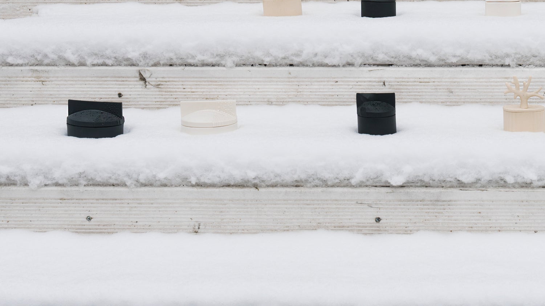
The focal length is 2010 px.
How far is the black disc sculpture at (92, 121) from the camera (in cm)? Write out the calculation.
Opposite edges: (66, 118), (124, 121)
True span ≈ 13.0 cm
Span in pixels = √((124 − 66)² + (121 − 118)²) = 58 px
Depth = focal length × true span ÷ span in pixels = 2010 × 13.0 ÷ 58 = 450.5 cm
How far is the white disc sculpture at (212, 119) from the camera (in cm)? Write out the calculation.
Opposite edges: (181, 118), (237, 117)
True span ≈ 12.6 cm
Span in pixels = √((237 − 181)² + (118 − 117)²) = 56 px
Depth = focal length × true span ÷ span in pixels = 2010 × 12.6 ÷ 56 = 452.2 cm
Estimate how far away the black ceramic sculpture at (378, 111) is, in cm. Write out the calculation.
Opposite edges: (376, 93), (376, 134)
True span ≈ 9.4 cm
Span in pixels = 134 − 93 = 41 px
Depth = focal length × true span ÷ span in pixels = 2010 × 9.4 ÷ 41 = 460.8 cm
